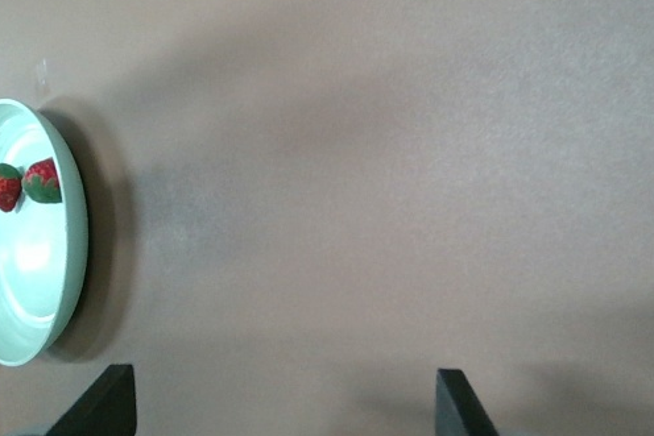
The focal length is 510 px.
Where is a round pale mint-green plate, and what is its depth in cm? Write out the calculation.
Location: (20, 260)
Endpoints: (19, 103), (19, 364)
Size in the image = 364 - 103 = 261 px
Real size ~ 18.9 cm
Distance = focal length * real size / size in the image = 510 * 18.9 / 261 = 36.9 cm
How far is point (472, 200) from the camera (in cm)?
19.6
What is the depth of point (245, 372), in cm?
26.8
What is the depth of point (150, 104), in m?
0.314
